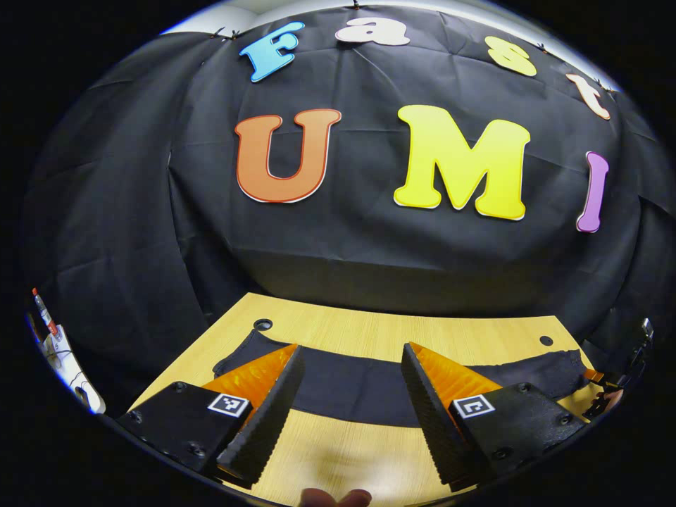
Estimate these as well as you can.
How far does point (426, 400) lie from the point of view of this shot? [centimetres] about 7.6 centimetres
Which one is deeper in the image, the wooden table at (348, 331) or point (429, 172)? the wooden table at (348, 331)
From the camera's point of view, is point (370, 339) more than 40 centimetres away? yes
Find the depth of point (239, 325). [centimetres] about 60.9 centimetres
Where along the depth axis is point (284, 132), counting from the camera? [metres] about 0.552 metres
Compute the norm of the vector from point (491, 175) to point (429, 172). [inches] about 6.8 inches
